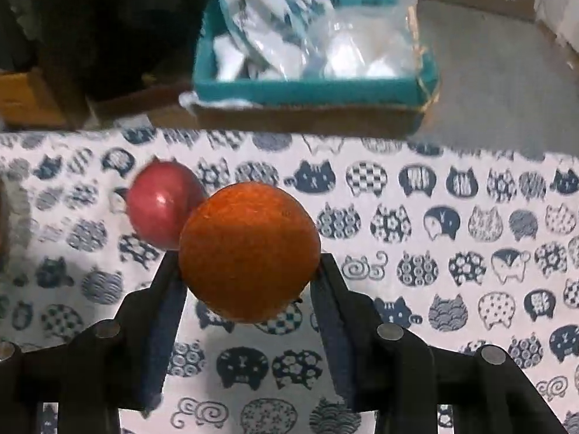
Q1. Which side border of the image, right or left, has less space between it and the teal box at 377,91?
(1) left (2) right
A1. (2) right

Q2. After the wrist spins the camera 180 degrees about its viewing axis, where does the teal box at 377,91 appear, left or right?
(1) left (2) right
A2. (1) left

